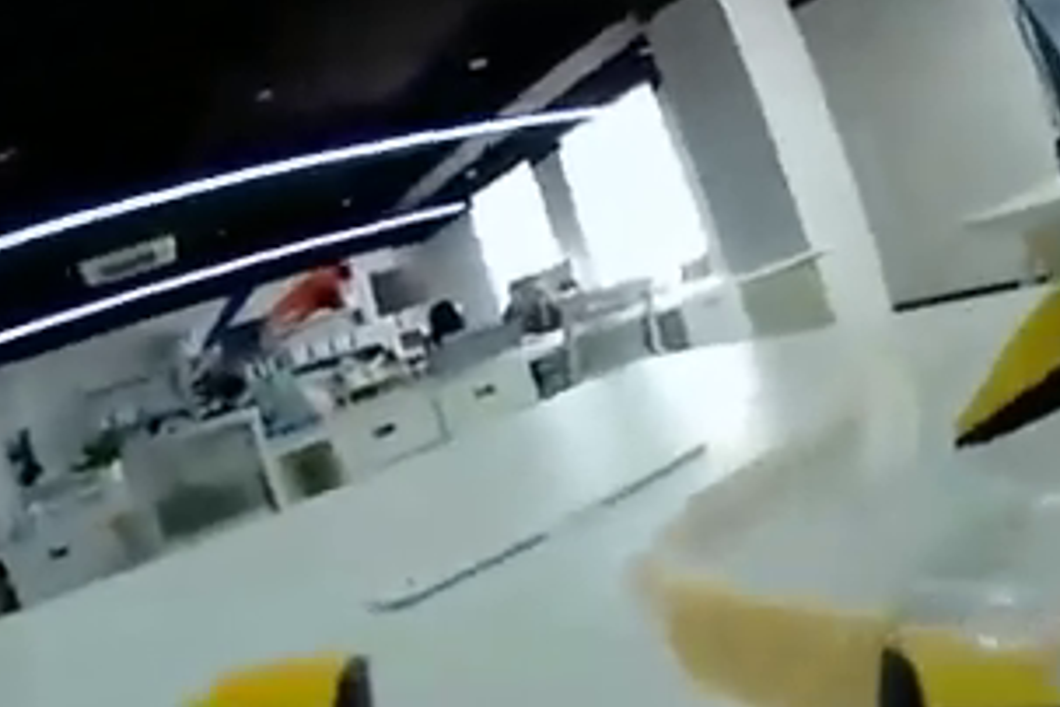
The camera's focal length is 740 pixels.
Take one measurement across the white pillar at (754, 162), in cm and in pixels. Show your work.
Actual span ≈ 104.8 cm
Endpoints: (694, 182), (837, 135)
Span in the image = √((837 - 694)² + (182 - 135)²) = 151 px
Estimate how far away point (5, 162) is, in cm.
321.4
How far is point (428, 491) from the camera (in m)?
0.811
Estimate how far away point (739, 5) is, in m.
4.595
